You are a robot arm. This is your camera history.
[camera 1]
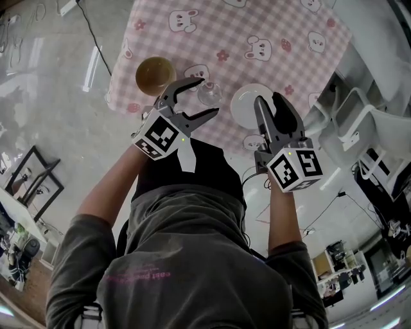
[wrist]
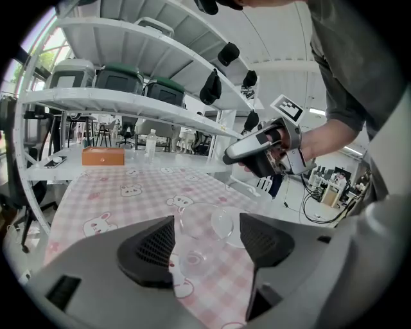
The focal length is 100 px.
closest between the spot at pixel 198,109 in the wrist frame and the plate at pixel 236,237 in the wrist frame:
the plate at pixel 236,237 in the wrist frame
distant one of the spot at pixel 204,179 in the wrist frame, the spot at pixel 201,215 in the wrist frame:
the spot at pixel 204,179 in the wrist frame
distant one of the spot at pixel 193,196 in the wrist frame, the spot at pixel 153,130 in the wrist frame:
the spot at pixel 153,130 in the wrist frame
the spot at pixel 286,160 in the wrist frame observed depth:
15.1cm
